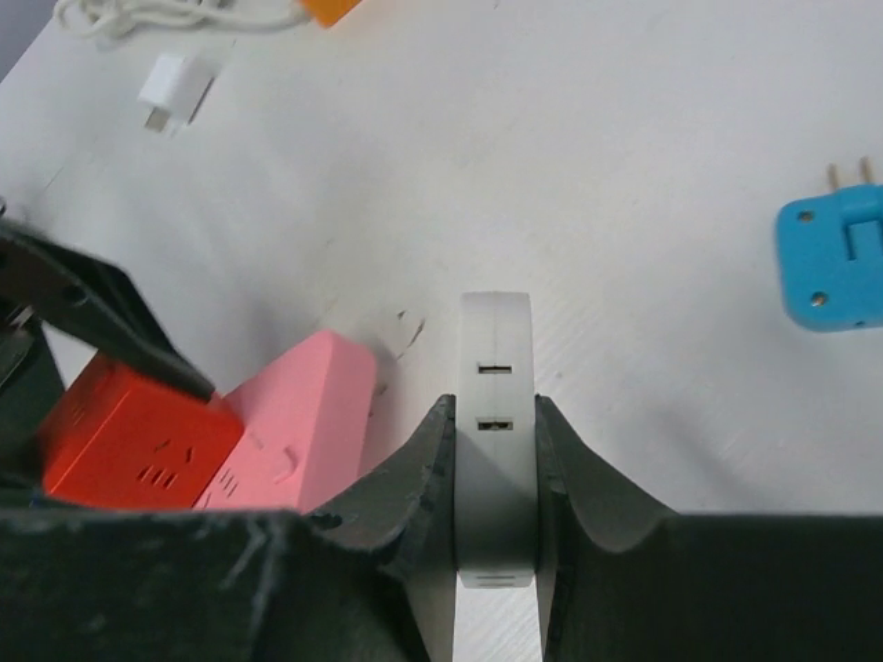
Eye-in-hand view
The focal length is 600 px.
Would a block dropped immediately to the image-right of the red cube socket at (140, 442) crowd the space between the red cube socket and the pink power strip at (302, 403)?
yes
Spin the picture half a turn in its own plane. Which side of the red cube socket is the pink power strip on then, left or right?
left
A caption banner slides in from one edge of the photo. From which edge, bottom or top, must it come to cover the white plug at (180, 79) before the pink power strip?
top
